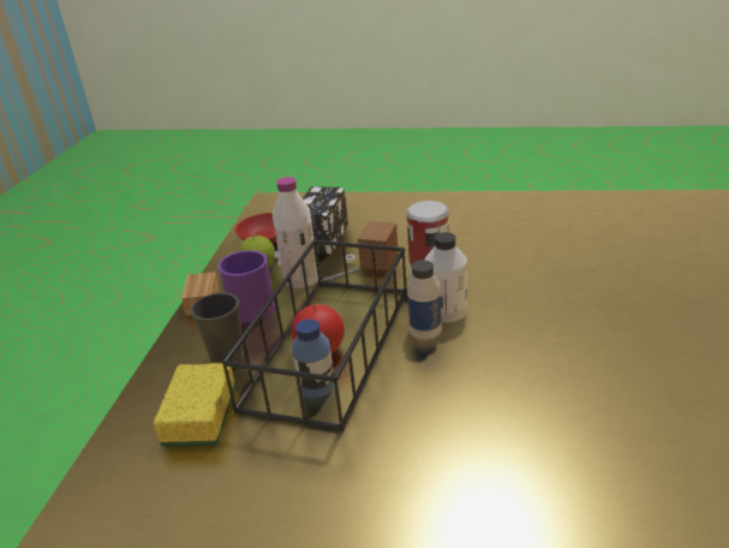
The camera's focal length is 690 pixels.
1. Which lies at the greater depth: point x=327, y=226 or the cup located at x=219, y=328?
point x=327, y=226
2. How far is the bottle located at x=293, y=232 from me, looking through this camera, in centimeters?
approx. 107.8cm
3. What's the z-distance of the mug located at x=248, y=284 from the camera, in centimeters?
approx. 102.4cm
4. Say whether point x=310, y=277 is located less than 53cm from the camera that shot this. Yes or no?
no
